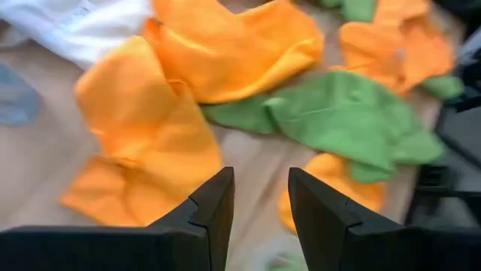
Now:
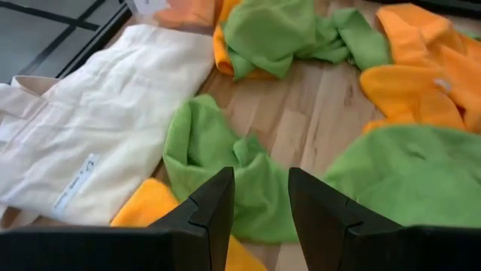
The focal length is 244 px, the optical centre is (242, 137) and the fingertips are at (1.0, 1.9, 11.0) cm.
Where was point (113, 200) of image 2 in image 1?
[102, 48]
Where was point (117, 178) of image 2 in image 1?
[111, 31]
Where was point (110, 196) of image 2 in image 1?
[101, 44]
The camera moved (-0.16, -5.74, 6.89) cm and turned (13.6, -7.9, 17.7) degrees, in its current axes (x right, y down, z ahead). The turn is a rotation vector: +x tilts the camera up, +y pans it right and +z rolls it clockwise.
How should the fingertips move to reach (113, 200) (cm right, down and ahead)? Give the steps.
In image 1: (102, 48)
Lens distortion: small
With the camera's turn undone = (102, 48) rotated by (-13.6, 7.9, -17.7) degrees = (138, 149)
Parallax in y = 149 − 200 = -51 px
Pixels from centre = 149 − 137 = 12 px
Depth = (focal length × move down − pixels from centre × move ahead) ÷ parallax = (244 × (-5.74) − 12 × 6.89) ÷ (-51) = (-1400.56 − 82.68) ÷ (-51) = -1483.24 ÷ (-51) = 29.1 cm
Right of the camera ≈ -15.6 cm
Down from the camera ≈ 7.5 cm
Offset = (right, down, depth) − fingertips = (-15.6, 7.5, 29.1) − (1.0, 1.9, 11.0) = (-16.6, 5.6, 18.1) cm
Between the fingers? no
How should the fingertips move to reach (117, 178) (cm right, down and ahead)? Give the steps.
In image 1: (111, 31)
Lens distortion: small
With the camera's turn undone = (111, 31) rotated by (-13.6, 7.9, -17.7) degrees = (142, 132)
Parallax in y = 132 − 178 = -46 px
Pixels from centre = 132 − 137 = -5 px
Depth = (focal length × move down − pixels from centre × move ahead) ÷ parallax = (244 × (-5.74) − (-5) × 6.89) ÷ (-46) = (-1400.56 − (-34.45)) ÷ (-46) = -1366.11 ÷ (-46) = 29.7 cm
Right of the camera = (x − centre x) × depth ÷ focal length = (117 − 242) × 29.7 ÷ 244 = -15.2 cm
Down from the camera = (y − centre y) × depth ÷ focal length = (178 − 137) × 29.7 ÷ 244 = 5.0 cm
Offset = (right, down, depth) − fingertips = (-15.2, 5.0, 29.7) − (1.0, 1.9, 11.0) = (-16.2, 3.1, 18.7) cm
Between the fingers? no
